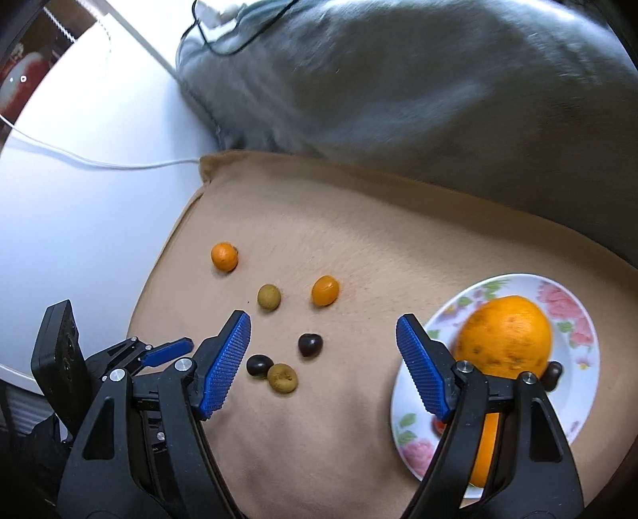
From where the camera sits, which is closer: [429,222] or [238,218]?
[429,222]

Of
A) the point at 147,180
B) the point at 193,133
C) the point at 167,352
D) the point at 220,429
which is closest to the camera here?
the point at 167,352

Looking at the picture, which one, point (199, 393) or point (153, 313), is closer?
point (199, 393)

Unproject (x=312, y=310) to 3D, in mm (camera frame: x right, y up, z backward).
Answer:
(-8, -56, -237)

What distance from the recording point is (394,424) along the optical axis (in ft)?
0.46

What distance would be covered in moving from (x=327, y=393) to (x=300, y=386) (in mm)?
28

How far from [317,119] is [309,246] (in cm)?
13.2

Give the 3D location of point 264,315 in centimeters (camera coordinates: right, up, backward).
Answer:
(-6.0, -6.9, -25.7)

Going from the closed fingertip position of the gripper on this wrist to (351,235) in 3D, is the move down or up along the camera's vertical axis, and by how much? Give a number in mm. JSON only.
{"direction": "up", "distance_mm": 53}

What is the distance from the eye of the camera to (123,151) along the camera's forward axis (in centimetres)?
26.1

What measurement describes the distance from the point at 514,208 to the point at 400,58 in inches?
6.16

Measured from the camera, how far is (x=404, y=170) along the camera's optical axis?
0.21 meters

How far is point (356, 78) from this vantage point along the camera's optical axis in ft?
0.49

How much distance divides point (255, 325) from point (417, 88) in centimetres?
26.7

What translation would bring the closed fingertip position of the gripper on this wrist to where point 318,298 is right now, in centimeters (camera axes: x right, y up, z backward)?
(-0.3, -0.5, -9.4)

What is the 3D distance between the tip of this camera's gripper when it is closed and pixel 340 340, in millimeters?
96

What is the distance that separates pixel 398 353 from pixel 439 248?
10.0 centimetres

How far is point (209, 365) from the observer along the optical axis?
74mm

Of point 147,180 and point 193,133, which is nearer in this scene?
point 147,180

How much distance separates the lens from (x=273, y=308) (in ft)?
0.81

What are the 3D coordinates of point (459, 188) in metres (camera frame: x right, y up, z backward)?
(0.123, 0.057, -0.188)

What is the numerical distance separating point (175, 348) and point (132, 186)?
0.27 metres

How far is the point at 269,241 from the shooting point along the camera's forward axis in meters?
0.29

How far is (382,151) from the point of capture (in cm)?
19.5

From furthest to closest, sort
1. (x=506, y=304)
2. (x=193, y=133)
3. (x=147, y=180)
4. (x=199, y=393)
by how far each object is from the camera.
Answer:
(x=193, y=133)
(x=147, y=180)
(x=506, y=304)
(x=199, y=393)

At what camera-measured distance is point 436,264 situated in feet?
0.66

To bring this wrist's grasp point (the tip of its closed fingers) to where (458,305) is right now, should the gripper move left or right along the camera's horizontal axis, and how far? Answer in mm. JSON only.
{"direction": "right", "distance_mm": 100}
